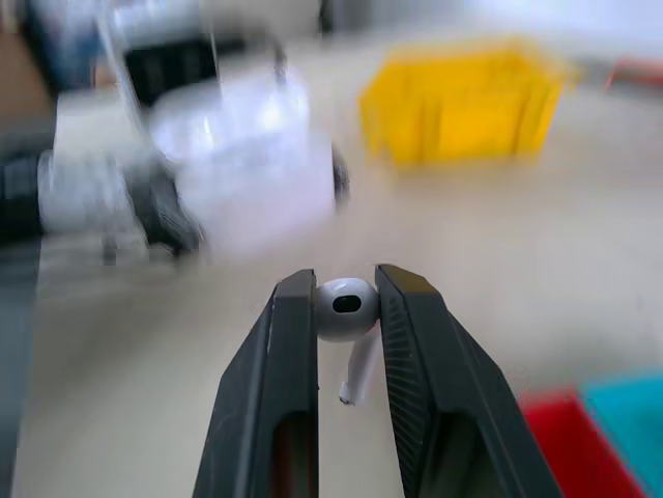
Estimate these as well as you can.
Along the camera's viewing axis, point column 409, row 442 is 7 cm out.
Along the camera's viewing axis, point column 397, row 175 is 39 cm out.
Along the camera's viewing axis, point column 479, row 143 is 38 cm out.
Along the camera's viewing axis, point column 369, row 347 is 11 cm out.
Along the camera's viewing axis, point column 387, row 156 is 38 cm out.
